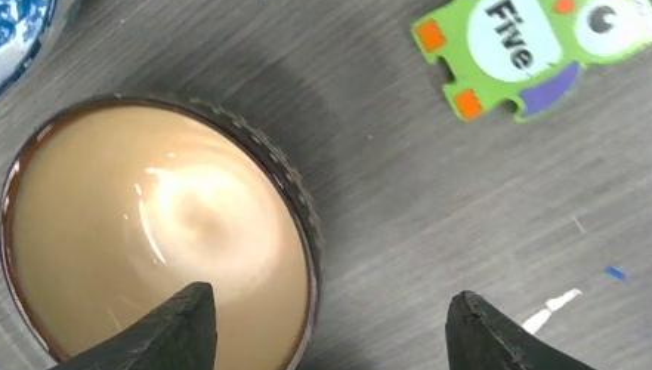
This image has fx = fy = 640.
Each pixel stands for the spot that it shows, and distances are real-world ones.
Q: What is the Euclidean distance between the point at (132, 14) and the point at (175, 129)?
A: 0.063 meters
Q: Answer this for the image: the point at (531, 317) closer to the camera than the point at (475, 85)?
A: No
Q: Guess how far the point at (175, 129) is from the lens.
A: 0.213 meters
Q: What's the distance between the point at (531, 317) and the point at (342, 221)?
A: 0.082 meters
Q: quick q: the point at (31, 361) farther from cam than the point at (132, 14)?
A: Yes
